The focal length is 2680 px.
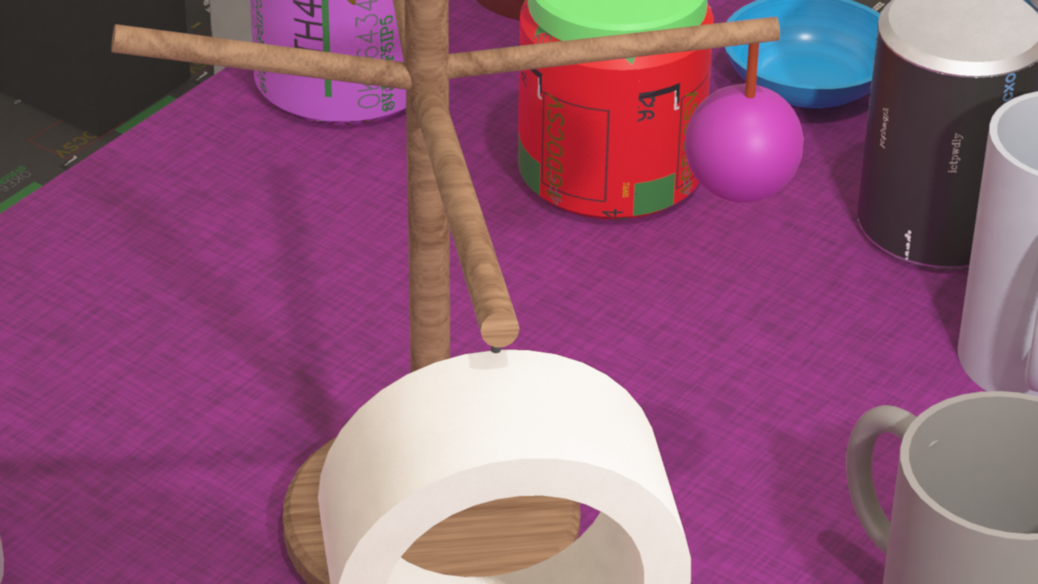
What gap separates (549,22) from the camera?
1176 mm

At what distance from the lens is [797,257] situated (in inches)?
47.45

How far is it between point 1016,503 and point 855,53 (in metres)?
0.379

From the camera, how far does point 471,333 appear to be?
3.801 ft

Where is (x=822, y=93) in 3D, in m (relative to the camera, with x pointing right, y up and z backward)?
(0.144, 0.094, -1.271)

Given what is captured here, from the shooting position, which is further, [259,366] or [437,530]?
[259,366]

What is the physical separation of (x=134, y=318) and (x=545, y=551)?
23.9 cm

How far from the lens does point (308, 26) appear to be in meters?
1.247

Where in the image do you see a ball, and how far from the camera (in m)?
[744,144], 0.946 m

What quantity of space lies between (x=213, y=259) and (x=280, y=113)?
0.120 m

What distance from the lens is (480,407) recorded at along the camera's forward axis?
2.474 ft

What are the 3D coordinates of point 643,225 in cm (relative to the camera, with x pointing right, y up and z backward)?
(5.7, 3.0, -122.3)

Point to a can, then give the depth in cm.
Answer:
(939, 120), 114.8 cm

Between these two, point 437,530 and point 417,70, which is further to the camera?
point 437,530

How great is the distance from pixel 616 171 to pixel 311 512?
0.245 metres

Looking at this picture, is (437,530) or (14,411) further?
(14,411)

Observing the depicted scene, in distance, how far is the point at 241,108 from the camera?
1.295 metres

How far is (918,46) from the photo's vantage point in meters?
1.142

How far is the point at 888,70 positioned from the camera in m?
1.155
